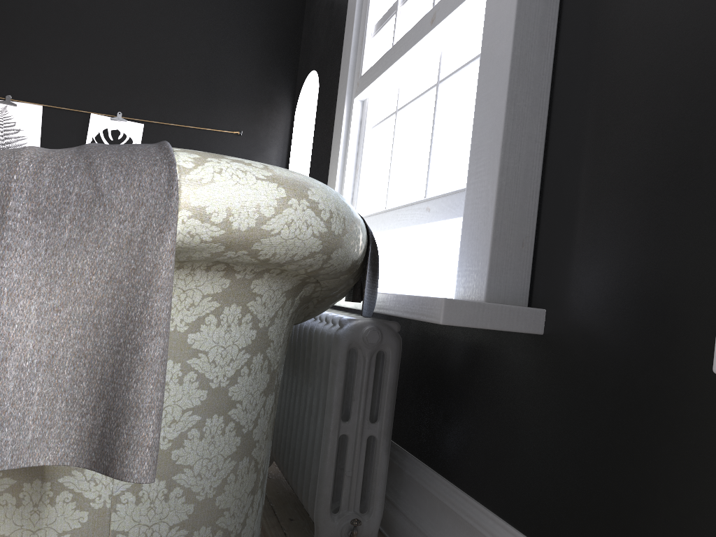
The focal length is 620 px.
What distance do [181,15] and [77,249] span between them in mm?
4805

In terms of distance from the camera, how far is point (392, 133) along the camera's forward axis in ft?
9.25

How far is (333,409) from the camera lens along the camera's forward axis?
204 centimetres

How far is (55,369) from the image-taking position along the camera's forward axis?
957 mm

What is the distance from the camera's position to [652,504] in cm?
122

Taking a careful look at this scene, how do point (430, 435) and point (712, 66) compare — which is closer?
point (712, 66)

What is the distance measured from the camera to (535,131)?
1690 mm

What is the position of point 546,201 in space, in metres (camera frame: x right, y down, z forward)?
(0.51, -0.22, 1.67)

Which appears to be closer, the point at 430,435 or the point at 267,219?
the point at 267,219

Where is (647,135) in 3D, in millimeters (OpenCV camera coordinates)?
(628, -315, 1342)

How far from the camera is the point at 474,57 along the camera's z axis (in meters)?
2.10

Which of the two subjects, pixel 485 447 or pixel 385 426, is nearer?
pixel 485 447

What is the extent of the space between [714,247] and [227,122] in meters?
4.65

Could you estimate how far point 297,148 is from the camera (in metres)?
5.35

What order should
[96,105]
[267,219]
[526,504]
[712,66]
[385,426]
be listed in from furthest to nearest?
[96,105] > [385,426] > [526,504] > [712,66] > [267,219]

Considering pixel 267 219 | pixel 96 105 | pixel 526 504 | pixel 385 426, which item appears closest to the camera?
pixel 267 219

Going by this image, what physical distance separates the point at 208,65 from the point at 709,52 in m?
4.64

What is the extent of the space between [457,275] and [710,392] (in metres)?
0.80

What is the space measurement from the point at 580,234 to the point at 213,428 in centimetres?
97

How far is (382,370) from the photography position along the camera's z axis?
2.18m

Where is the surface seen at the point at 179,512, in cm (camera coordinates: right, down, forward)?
(-36, 47, 126)

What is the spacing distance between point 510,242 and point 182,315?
895 millimetres

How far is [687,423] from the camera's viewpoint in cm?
116
